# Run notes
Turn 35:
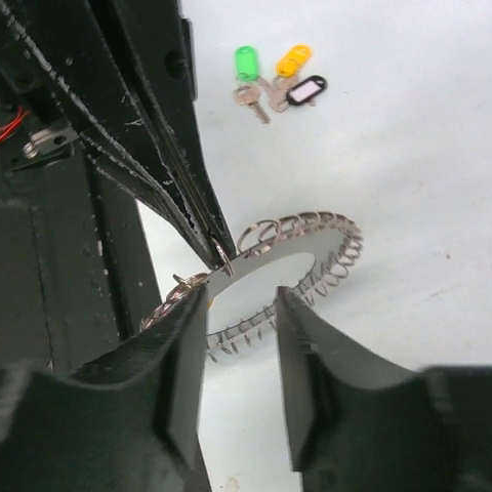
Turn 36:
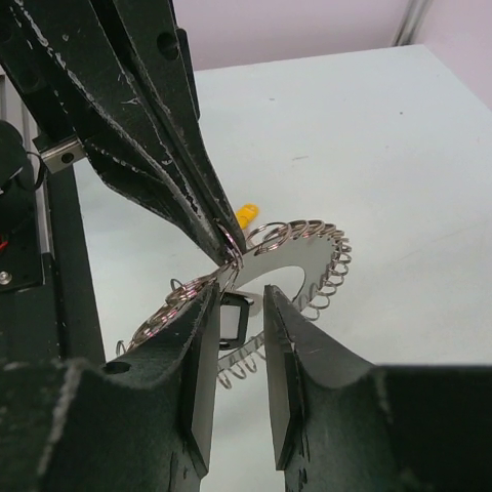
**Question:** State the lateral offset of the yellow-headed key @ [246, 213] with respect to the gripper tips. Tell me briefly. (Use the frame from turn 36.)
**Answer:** Estimate: 0.4 cm to the right.

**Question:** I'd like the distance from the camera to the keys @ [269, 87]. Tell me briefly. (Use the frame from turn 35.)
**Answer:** 41.3 cm.

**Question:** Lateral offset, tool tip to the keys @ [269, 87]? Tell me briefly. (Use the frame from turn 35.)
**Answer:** It comes to 2.7 cm to the right.

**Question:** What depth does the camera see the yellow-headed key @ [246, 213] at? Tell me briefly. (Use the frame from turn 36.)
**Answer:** The camera is 51.4 cm from the yellow-headed key @ [246, 213].

